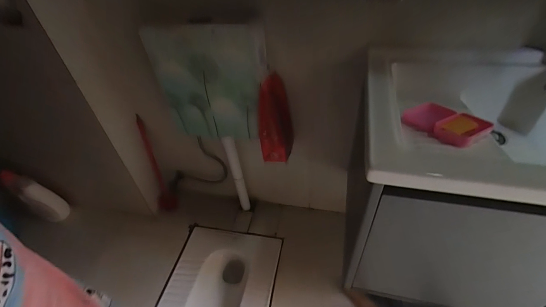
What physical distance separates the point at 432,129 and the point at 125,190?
1.243 metres

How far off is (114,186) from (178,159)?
0.298 meters

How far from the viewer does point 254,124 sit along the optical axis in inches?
38.67

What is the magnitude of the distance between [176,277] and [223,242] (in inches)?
9.71

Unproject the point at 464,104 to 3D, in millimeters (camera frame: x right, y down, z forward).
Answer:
(541, -139, 771)

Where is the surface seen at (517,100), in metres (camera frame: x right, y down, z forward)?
(0.652, -0.142, 0.725)

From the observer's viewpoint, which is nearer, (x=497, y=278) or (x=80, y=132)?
(x=497, y=278)

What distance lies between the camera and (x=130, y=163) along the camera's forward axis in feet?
4.540

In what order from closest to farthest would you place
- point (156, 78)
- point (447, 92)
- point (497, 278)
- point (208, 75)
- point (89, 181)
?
1. point (497, 278)
2. point (447, 92)
3. point (208, 75)
4. point (156, 78)
5. point (89, 181)

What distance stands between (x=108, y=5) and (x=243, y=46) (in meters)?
0.458

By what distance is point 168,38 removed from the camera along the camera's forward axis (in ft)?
2.720

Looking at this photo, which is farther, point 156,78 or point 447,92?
point 156,78

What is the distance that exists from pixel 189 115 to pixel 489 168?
90.8 centimetres

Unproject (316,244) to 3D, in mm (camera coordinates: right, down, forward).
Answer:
(197, 417, 1245)

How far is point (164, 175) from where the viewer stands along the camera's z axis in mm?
1421

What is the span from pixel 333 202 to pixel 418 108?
767 millimetres

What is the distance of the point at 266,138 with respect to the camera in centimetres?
101.6

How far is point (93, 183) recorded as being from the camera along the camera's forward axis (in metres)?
1.194

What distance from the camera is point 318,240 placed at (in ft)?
4.108

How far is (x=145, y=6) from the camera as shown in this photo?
2.549ft

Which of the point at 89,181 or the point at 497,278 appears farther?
the point at 89,181

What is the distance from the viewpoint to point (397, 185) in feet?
1.564

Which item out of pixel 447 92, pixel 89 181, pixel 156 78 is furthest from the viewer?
pixel 89 181
